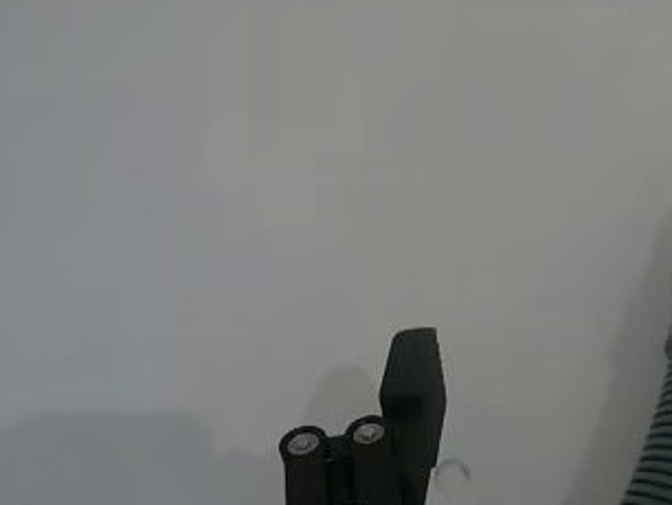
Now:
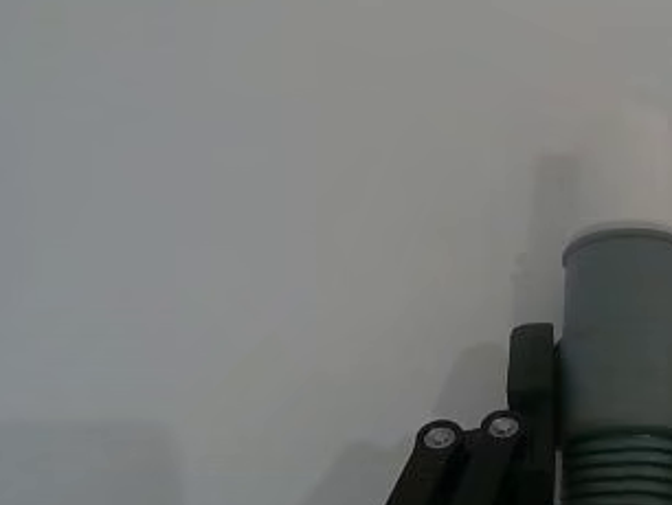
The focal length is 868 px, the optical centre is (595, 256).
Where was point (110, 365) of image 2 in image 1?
[324, 262]
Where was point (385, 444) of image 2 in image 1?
[537, 360]
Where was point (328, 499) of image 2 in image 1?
[483, 394]
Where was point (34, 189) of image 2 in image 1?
[283, 121]
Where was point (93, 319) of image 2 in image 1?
[315, 225]
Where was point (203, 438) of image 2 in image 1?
[389, 329]
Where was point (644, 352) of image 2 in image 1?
out of view
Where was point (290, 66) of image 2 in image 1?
[504, 56]
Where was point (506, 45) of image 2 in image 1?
out of view
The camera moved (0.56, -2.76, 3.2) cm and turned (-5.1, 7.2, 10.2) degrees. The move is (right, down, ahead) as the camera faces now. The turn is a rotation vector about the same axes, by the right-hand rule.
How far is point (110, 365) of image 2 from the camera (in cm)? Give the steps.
Same point in image 1: (324, 262)
Lens distortion: small
Corrected for the turn = (324, 262) rotated by (5.1, -7.2, -10.2) degrees = (198, 244)
Shift in y = 244 - 365 = -121 px
Pixels from centre = 244 - 256 = -12 px
Depth = (focal length * move down - pixels from centre * move ahead) / shift = (868 * (-2.76) - (-12) * 3.2) / (-121) = (-2395.68 - (-38.4)) / (-121) = -2357.28 / (-121) = 19.5 cm
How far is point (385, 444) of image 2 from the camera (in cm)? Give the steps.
Same point in image 1: (537, 360)
Lens distortion: small
Corrected for the turn = (537, 360) rotated by (5.1, -7.2, -10.2) degrees = (440, 302)
Shift in y = 302 - 444 = -142 px
Pixels from centre = 302 - 256 = 46 px
Depth = (focal length * move down - pixels from centre * move ahead) / shift = (868 * (-2.76) - 46 * 3.2) / (-142) = (-2395.68 - 147.2) / (-142) = -2542.88 / (-142) = 17.9 cm
